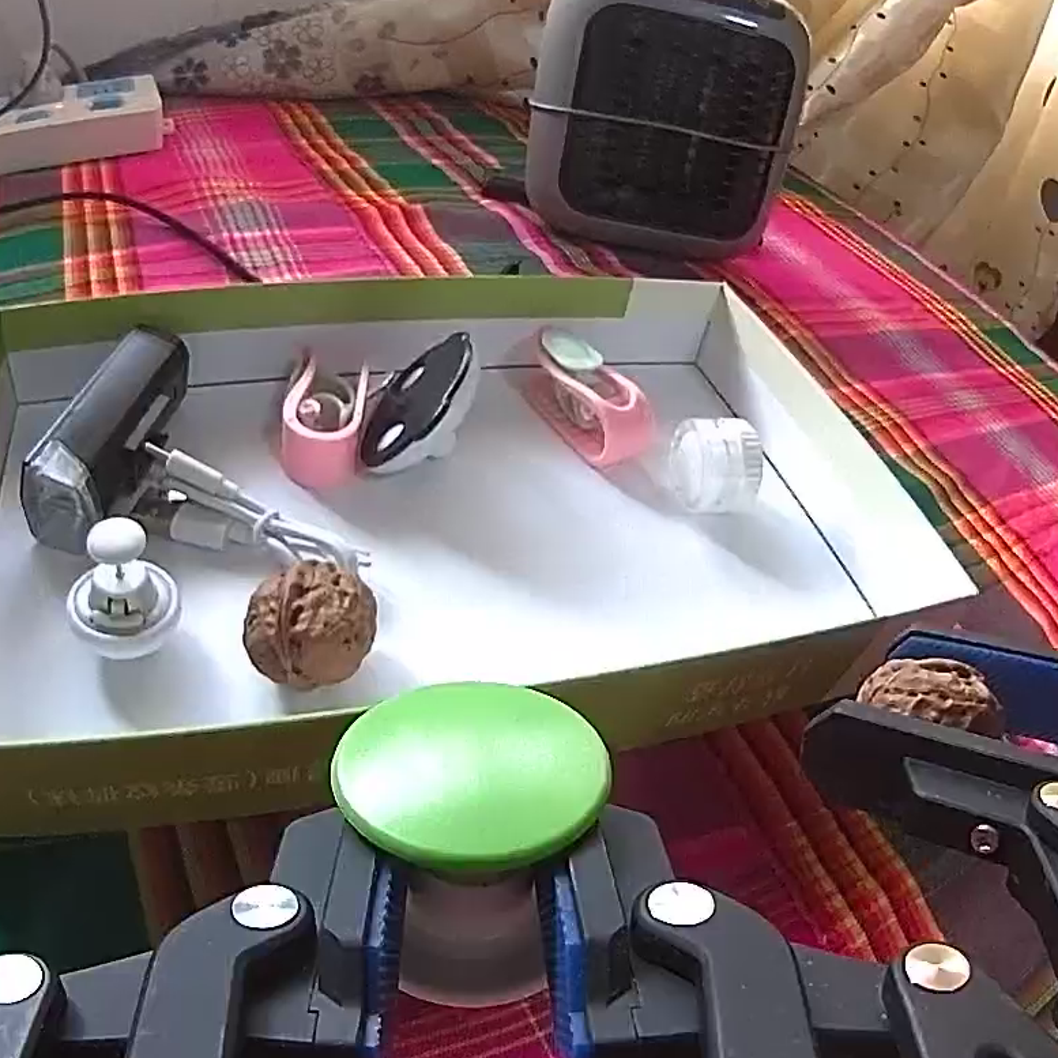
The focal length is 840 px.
Does the left side of the frame lie nearer to the walnut than the right side does?
A: no
B: yes
B
Which direction, left or right as seen by the camera, moves the walnut horizontally farther from the green-capped knob?
A: right
B: left
B
